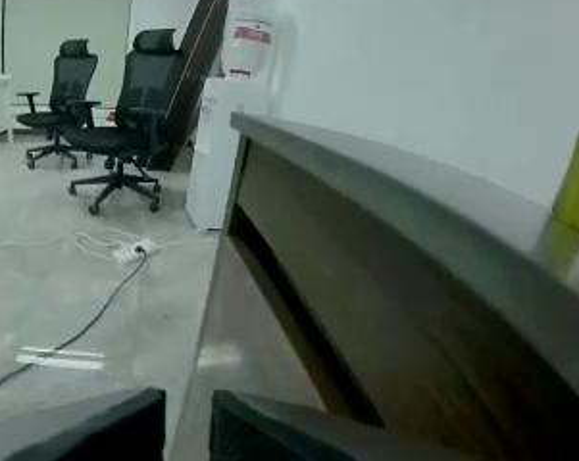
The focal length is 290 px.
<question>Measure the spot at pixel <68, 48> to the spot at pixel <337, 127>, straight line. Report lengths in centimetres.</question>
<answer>255.8cm</answer>
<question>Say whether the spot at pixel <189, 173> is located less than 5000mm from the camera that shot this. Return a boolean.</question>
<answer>True</answer>
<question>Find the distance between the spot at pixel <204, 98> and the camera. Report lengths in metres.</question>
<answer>1.465m</answer>
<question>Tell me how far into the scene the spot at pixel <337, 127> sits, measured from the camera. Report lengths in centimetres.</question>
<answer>99.8cm</answer>
